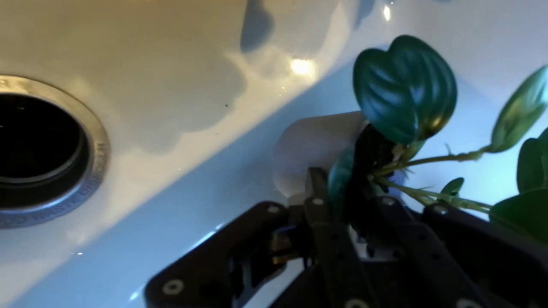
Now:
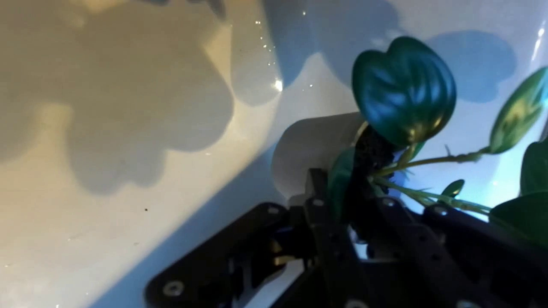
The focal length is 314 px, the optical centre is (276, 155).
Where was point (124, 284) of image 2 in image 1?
[206, 170]
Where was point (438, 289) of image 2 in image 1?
on the gripper
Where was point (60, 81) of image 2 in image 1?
out of view
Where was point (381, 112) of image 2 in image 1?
moved
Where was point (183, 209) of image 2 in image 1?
[256, 115]
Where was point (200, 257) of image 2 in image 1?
on the gripper
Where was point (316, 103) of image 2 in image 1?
[395, 24]
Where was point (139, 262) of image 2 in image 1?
[218, 154]
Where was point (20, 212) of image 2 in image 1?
[134, 91]
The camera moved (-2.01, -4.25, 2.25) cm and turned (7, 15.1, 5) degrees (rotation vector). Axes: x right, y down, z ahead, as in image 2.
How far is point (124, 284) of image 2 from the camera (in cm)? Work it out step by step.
In image 1: (206, 170)
Lens distortion: small
Corrected for the turn = (206, 170) rotated by (-7, -15.1, -5) degrees = (113, 223)
Shift in y = 223 - 284 = -61 px
Pixels from centre = 223 - 155 = 68 px
Depth = (focal length * move down - pixels from centre * move ahead) / shift = (314 * (-4.25) - 68 * 2.25) / (-61) = (-1334.5 - 153) / (-61) = -1487.5 / (-61) = 24.4 cm
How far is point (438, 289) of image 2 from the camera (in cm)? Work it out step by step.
In image 1: it moves with the camera, so can't triangulate
Depth by eye ~ 7.4 cm
